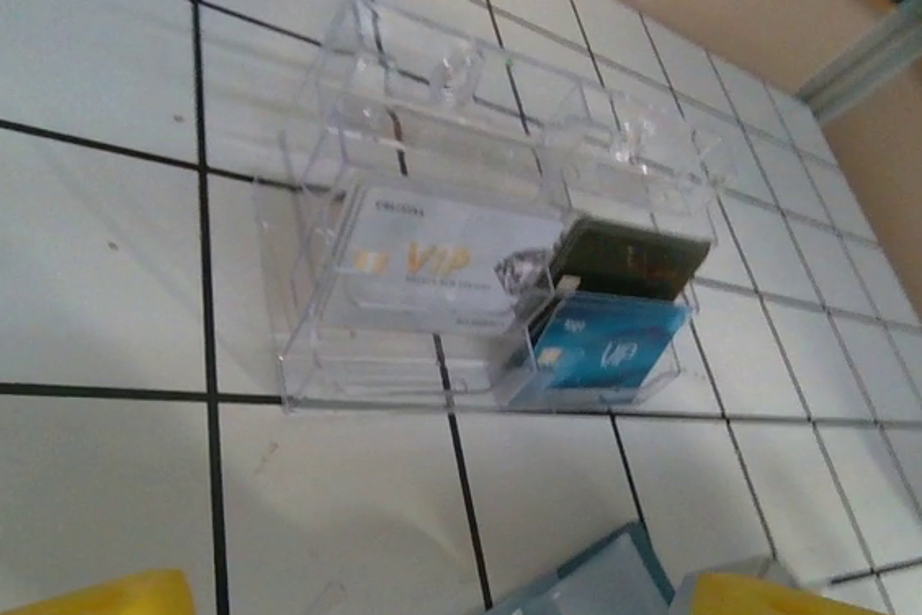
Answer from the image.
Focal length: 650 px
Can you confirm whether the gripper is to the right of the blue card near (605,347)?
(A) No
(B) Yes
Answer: (A) No
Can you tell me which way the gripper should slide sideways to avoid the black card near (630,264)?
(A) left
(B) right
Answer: (A) left
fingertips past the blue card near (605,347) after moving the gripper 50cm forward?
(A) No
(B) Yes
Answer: (B) Yes
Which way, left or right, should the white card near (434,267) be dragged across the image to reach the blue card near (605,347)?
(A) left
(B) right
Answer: (B) right
